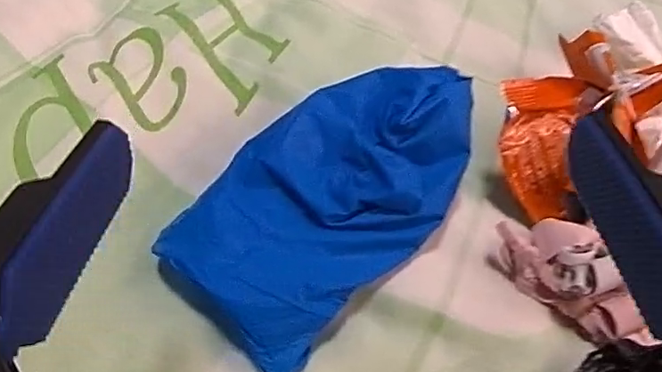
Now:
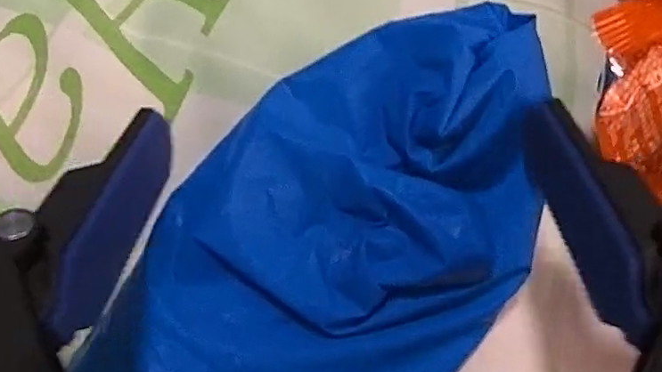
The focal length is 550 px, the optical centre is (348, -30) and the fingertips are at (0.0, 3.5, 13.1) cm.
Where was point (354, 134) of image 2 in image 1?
[356, 121]
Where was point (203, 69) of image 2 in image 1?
[265, 83]
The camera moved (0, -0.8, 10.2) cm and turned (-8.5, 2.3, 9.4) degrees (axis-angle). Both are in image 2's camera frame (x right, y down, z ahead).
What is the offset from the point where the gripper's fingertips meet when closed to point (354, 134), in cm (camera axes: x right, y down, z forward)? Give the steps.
In image 1: (356, 121)
Lens distortion: small
Without the rotation = (356, 121) rotated by (8.5, -2.3, -9.4) degrees = (351, 35)
Disparity in y = 35 - 134 = -99 px
Pixels from centre = 35 - (-30) = 65 px
Depth = (focal length * move down - pixels from centre * move ahead) / disparity = (550 * (-0.8) - 65 * 10.2) / (-99) = (-440 - 663) / (-99) = -1103 / (-99) = 11.1 cm
Right of the camera = (x - centre x) * depth / focal length = (354 - 348) * 11.1 / 550 = 0.1 cm
Down from the camera = (y - centre y) * depth / focal length = (134 - (-30)) * 11.1 / 550 = 3.3 cm
Offset = (right, down, depth) - fingertips = (0.1, 3.3, 11.1) - (0.0, 3.5, 13.1) = (0.1, -0.2, -2.0) cm
Between the fingers? yes
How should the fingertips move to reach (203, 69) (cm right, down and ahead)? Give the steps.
In image 1: (265, 83)
Lens distortion: small
Without the rotation = (265, 83) rotated by (8.5, -2.3, -9.4) degrees = (257, 14)
Disparity in y = 14 - 69 = -55 px
Pixels from centre = 14 - (-30) = 44 px
Depth = (focal length * move down - pixels from centre * move ahead) / disparity = (550 * (-0.8) - 44 * 10.2) / (-55) = (-440 - 448.8) / (-55) = -888.8 / (-55) = 16.2 cm
Right of the camera ~ -4.4 cm
Down from the camera ~ 3.0 cm
Offset = (right, down, depth) - fingertips = (-4.4, 3.0, 16.2) - (0.0, 3.5, 13.1) = (-4.4, -0.5, 3.1) cm
Between the fingers? no
